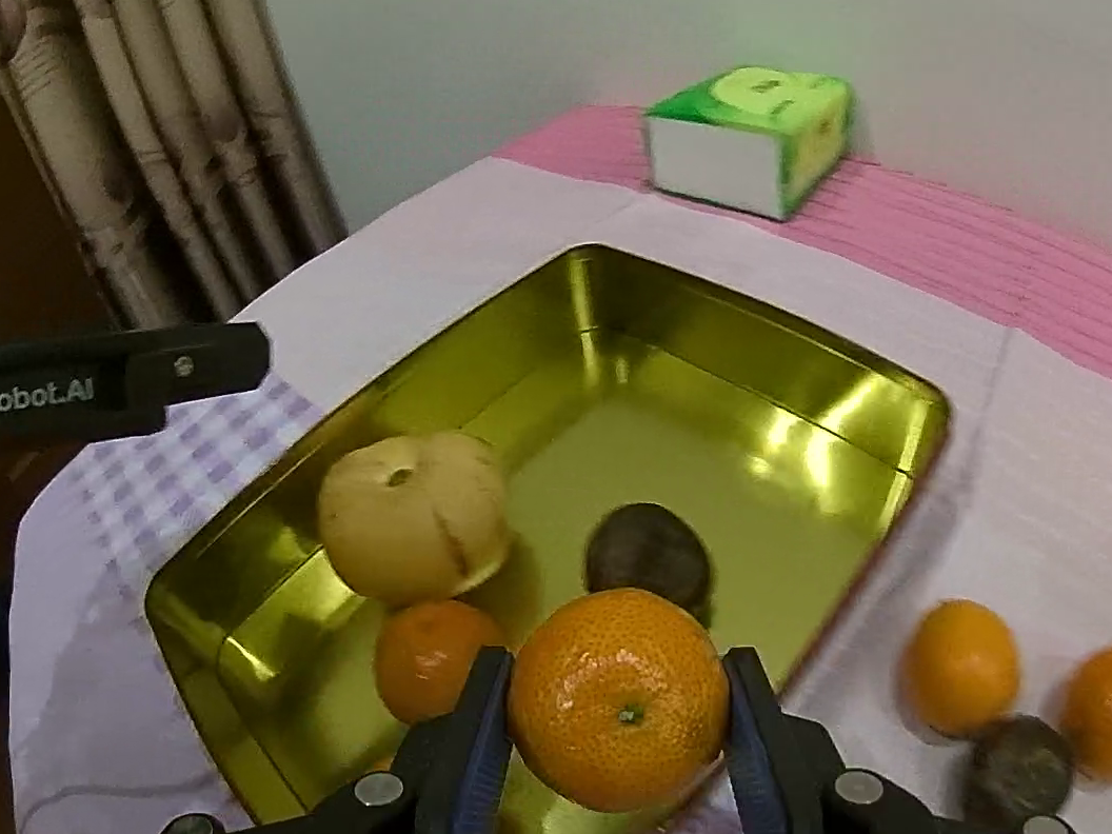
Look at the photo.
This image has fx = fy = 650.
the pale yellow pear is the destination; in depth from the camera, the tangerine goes farther
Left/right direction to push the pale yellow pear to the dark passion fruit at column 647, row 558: right.
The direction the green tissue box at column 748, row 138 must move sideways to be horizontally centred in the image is left.
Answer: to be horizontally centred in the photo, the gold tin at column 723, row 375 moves left.
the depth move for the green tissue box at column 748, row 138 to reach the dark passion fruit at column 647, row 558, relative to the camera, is closer
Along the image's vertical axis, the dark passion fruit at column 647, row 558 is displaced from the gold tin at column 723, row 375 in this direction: down.
